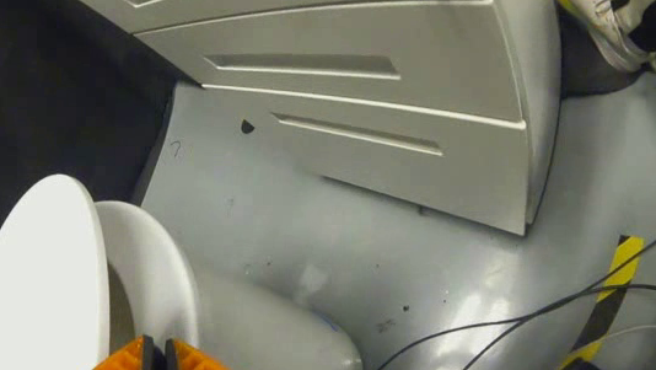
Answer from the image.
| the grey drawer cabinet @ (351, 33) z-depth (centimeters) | 24.0 |
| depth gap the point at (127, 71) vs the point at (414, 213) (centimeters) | 37.7 |
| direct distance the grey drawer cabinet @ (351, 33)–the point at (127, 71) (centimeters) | 98.2 |
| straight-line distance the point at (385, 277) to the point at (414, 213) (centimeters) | 11.6 |
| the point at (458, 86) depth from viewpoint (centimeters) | 24.7 |
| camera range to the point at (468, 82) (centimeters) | 23.7 |
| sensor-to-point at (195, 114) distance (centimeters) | 95.0 |
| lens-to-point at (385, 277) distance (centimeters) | 59.8 |
